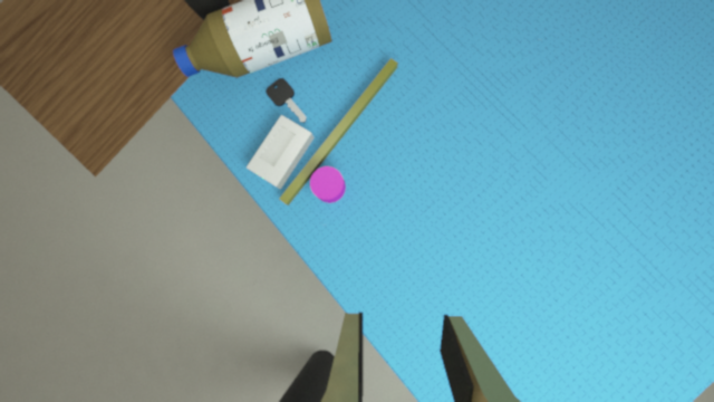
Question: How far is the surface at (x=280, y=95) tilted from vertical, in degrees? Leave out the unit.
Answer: 90

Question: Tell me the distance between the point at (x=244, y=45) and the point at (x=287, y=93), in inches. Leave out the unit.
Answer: 2.7

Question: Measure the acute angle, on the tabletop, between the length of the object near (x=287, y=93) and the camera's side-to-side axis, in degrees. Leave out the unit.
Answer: 51

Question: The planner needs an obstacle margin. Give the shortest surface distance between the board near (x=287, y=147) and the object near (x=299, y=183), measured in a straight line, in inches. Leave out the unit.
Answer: 0.3

